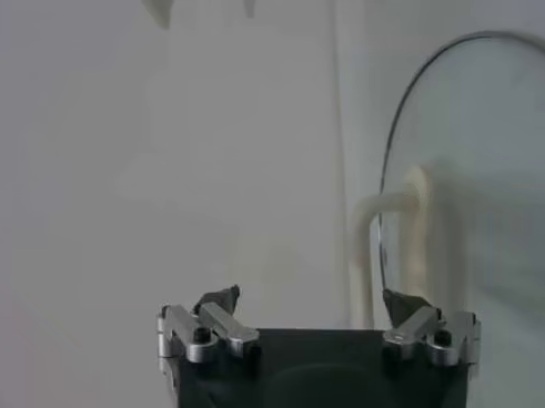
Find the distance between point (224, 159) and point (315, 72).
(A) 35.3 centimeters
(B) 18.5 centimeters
(B) 18.5 centimeters
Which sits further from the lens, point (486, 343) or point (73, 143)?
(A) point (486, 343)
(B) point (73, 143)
(B) point (73, 143)
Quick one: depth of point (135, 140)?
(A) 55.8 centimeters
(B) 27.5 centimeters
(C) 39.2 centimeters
(A) 55.8 centimeters
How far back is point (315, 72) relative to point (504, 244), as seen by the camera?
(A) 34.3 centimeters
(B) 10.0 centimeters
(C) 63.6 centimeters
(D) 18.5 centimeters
(A) 34.3 centimeters
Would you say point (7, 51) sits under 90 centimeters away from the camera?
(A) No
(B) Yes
(B) Yes
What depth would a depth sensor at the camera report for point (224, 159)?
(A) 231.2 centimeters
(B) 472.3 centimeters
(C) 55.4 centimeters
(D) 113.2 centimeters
(C) 55.4 centimeters
